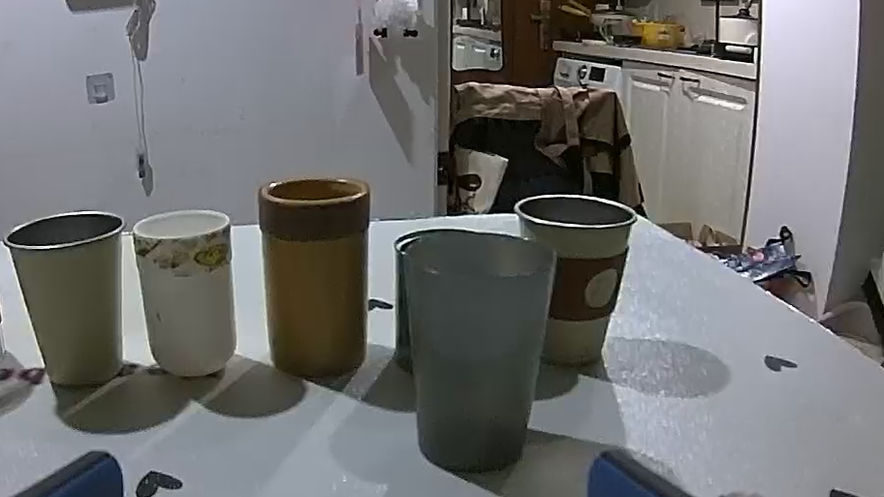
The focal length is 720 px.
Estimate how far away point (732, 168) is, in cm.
200.9
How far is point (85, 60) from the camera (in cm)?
126.9
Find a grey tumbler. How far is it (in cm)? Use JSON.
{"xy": [478, 349], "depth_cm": 34.0}
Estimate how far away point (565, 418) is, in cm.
41.3
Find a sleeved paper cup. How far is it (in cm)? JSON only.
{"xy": [580, 281], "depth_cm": 44.6}
